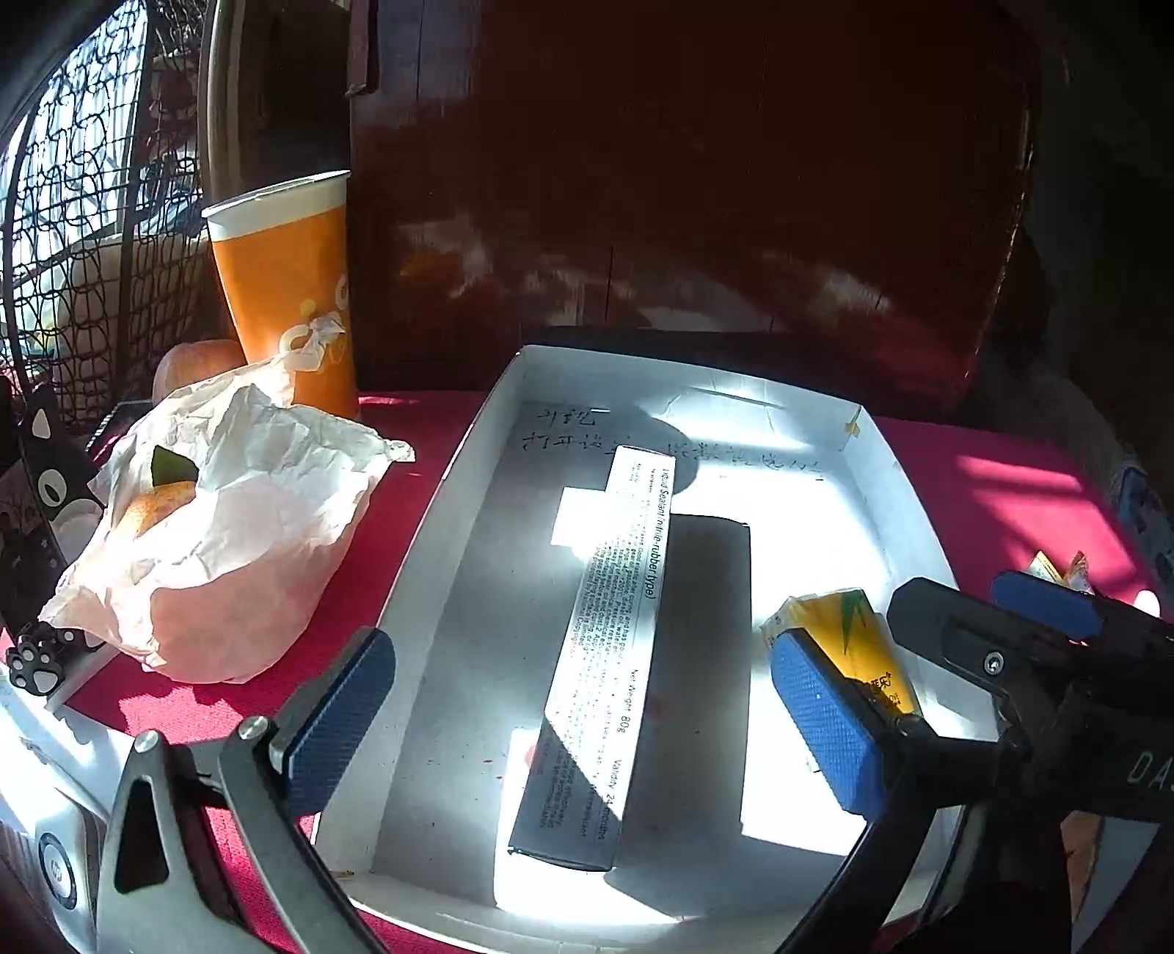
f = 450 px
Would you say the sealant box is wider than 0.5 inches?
yes

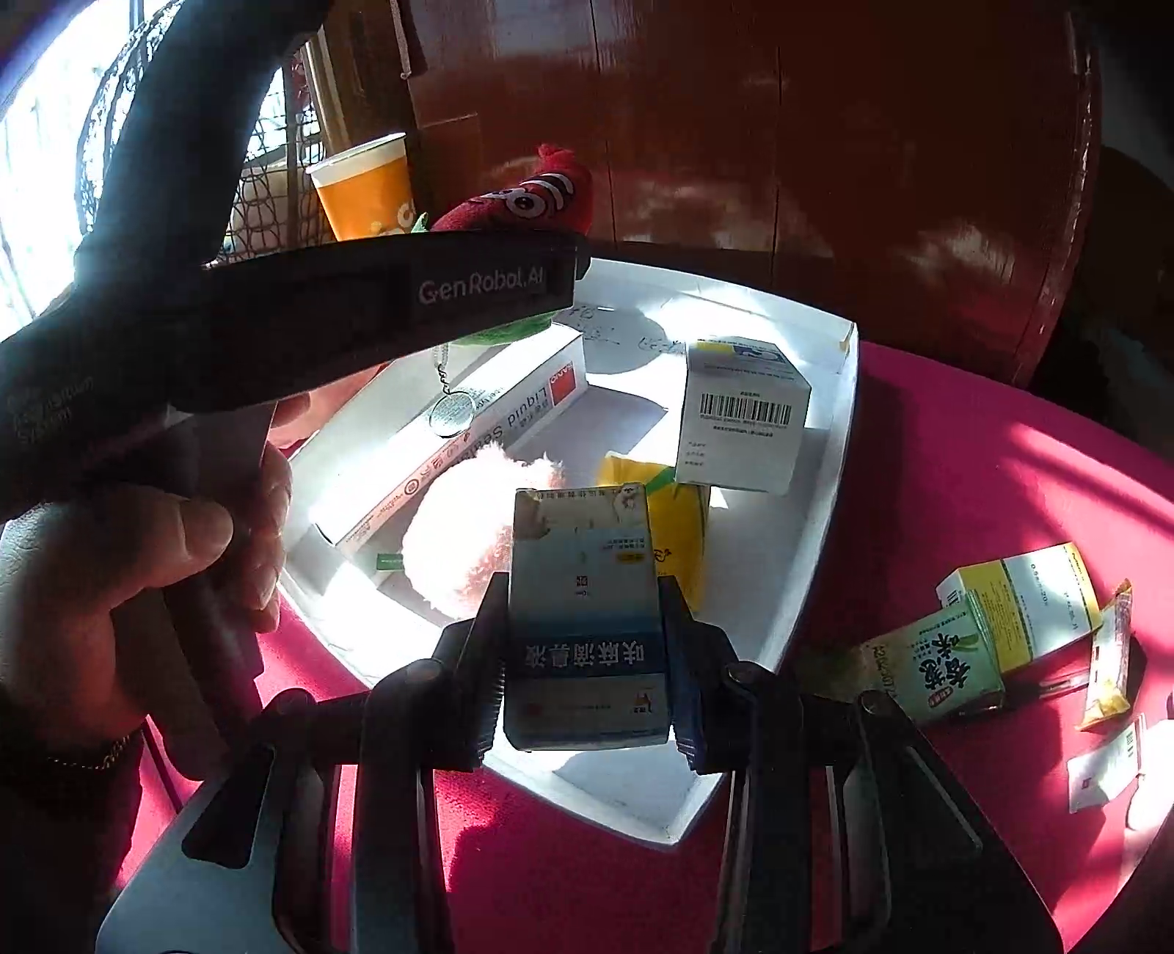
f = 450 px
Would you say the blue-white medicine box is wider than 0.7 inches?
yes

